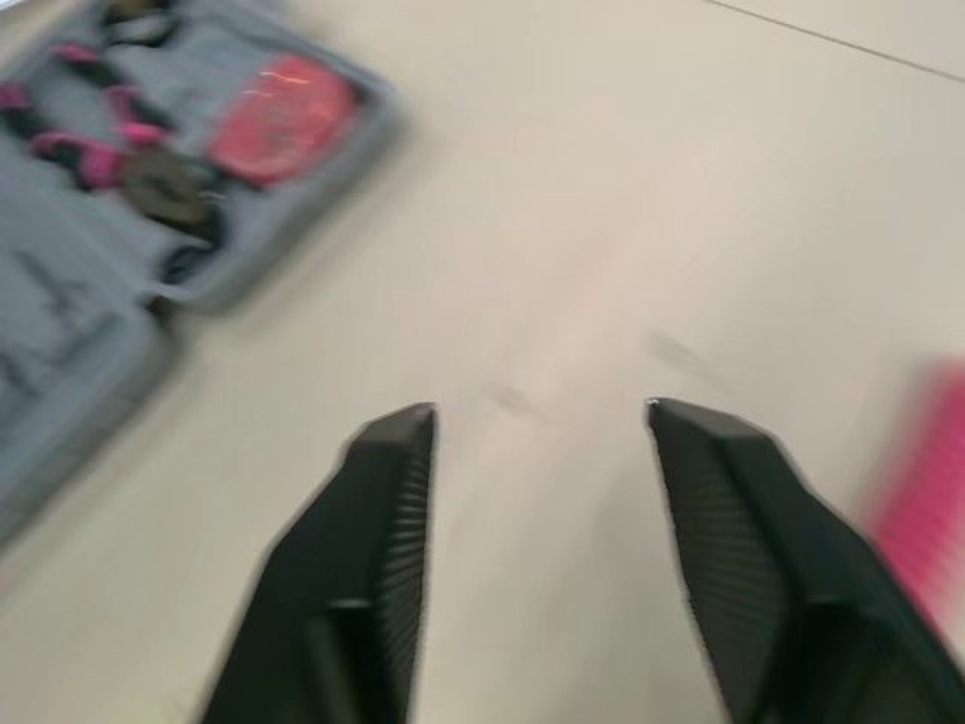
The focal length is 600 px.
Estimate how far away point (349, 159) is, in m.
0.23
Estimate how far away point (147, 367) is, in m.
0.22
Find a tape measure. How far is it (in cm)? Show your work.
Pixel: (296, 109)
Edges: (239, 177), (329, 69)
Size in pixels = √((329 − 239)² + (177 − 69)²) = 141 px
Actual size ≈ 6.0 cm
Depth = focal length × actual size ÷ size in pixels = 600 × 6.0 ÷ 141 = 25.5 cm
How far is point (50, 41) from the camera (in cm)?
30.5
